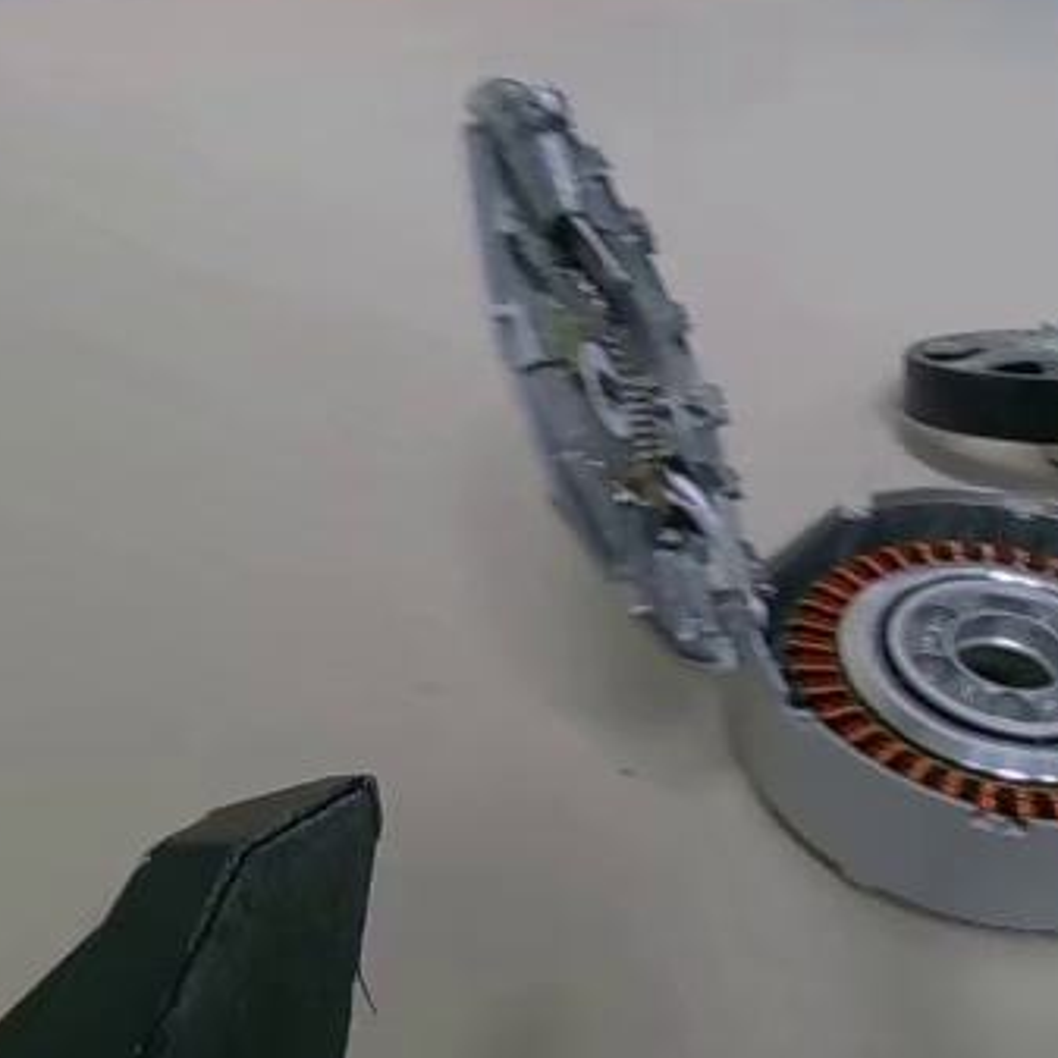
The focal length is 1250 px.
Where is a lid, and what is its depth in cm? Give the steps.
Position in the image: (585, 318)
Edges: (504, 79), (716, 663)
Span in pixels = sqrt((716 - 504)^2 + (663 - 79)^2) = 621 px
Actual span: about 7.6 cm
Distance = focal length * actual span / span in pixels = 1250 * 7.6 / 621 = 15.3 cm
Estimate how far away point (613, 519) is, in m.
0.16
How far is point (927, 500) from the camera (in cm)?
21.9
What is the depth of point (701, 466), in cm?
17.0
